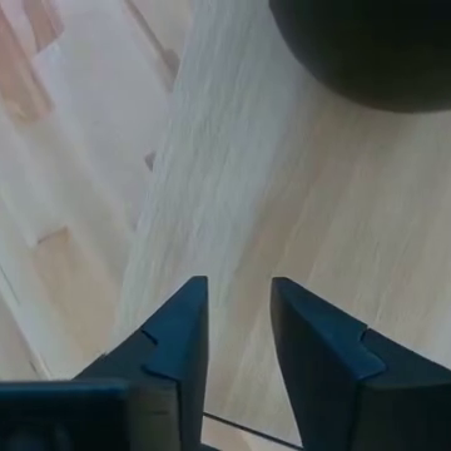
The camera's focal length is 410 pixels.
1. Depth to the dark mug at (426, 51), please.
8.9 cm
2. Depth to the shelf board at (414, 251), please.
16.6 cm
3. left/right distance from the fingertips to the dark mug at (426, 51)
right 3.6 cm
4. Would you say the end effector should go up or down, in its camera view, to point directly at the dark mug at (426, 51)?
up
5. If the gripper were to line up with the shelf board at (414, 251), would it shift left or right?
right
